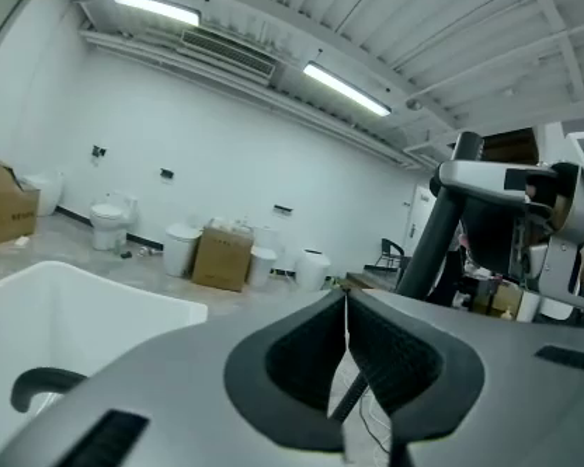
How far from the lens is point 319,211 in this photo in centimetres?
350.7

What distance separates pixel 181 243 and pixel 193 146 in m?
1.442

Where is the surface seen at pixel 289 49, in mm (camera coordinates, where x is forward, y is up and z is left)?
(1968, 2159, 141)

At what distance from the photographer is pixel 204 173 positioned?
2.959 metres

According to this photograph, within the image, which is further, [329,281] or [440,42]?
[329,281]

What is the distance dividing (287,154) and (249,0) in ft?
7.142

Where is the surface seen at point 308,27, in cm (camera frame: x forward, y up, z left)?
(141.3, 190.3, -4.1)

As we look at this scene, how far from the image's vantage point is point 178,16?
4.544 feet

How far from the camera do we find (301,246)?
3.524 meters

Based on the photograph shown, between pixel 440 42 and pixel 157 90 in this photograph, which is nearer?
pixel 440 42

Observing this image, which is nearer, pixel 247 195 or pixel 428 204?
pixel 247 195

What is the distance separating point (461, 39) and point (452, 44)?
0.095 metres

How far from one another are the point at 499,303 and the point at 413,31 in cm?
283.2

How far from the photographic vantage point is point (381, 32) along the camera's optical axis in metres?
1.296

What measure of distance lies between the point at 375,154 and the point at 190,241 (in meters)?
3.379

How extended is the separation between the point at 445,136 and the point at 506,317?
8.067ft

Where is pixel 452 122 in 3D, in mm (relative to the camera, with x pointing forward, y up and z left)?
(2034, 1435, -2123)

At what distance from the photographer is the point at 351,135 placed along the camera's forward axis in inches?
119.46

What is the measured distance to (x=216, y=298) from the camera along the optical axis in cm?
224.1

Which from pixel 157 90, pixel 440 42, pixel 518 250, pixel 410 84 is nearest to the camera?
pixel 518 250

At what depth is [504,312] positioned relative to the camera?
145.5 centimetres

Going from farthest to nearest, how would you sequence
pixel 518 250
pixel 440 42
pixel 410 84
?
pixel 410 84, pixel 440 42, pixel 518 250

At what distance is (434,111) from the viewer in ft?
6.283
